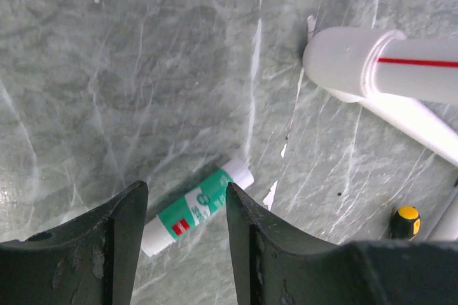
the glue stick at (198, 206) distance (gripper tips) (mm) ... 23
